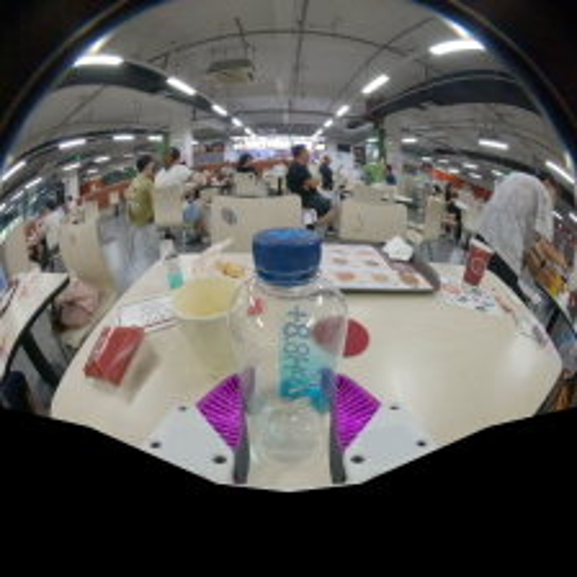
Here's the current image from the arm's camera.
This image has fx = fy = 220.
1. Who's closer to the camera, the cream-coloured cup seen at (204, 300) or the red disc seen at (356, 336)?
cream-coloured cup
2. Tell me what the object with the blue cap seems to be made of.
Clear plastic
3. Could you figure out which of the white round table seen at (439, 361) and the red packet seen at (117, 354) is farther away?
white round table
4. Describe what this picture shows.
A wide-angle view of a busy indoor dining area shows a gripper at a clear bottle on a pale table, with a cup, a red packet and a tray nearby and people in the background.
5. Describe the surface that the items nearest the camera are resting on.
They are on a pale, cream-coloured tabletop with rounded corners.
